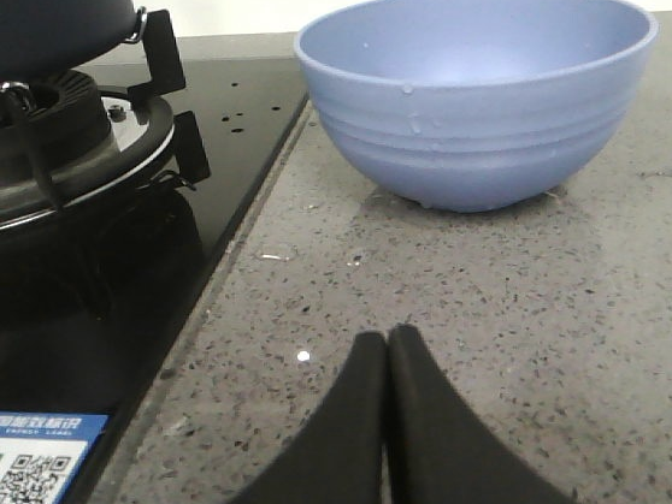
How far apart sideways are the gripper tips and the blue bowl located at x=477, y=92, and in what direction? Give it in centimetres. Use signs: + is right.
+2.9

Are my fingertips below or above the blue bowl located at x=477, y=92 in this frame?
below

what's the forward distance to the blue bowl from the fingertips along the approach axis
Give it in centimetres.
9.0

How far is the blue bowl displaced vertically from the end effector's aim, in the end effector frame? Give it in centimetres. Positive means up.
+4.1

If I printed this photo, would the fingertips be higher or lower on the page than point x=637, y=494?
higher

